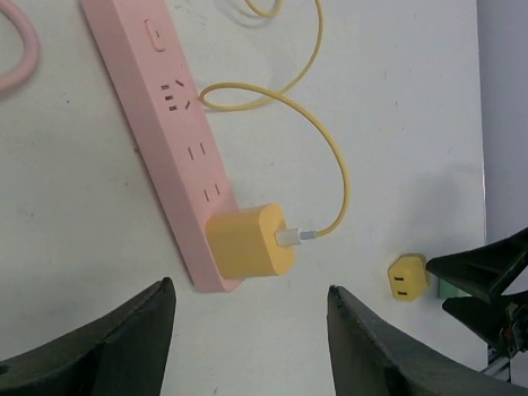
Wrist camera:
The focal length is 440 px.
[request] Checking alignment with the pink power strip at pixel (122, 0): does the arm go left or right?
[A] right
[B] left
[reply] [B] left
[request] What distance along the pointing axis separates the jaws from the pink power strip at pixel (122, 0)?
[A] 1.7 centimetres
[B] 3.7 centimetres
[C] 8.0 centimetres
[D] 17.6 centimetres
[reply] [D] 17.6 centimetres
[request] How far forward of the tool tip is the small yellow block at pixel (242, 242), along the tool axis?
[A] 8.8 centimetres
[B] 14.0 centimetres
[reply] [A] 8.8 centimetres
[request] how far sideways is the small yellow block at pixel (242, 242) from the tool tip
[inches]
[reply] 0.4 inches left
